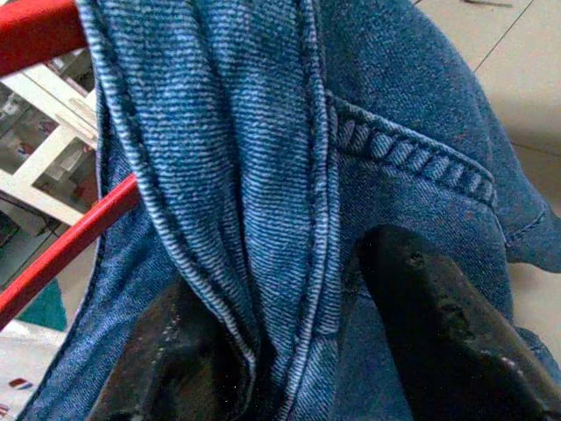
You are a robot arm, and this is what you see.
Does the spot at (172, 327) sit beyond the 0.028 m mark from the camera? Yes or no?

yes

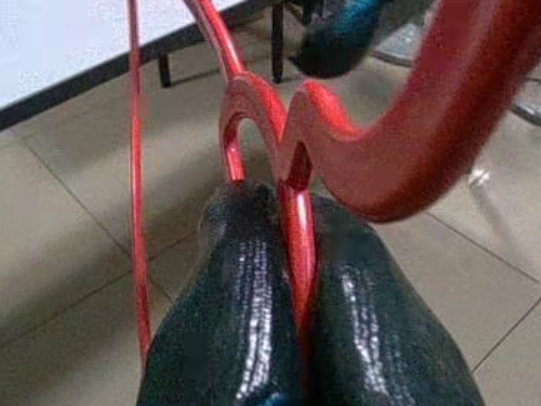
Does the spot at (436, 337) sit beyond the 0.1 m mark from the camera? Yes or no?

no

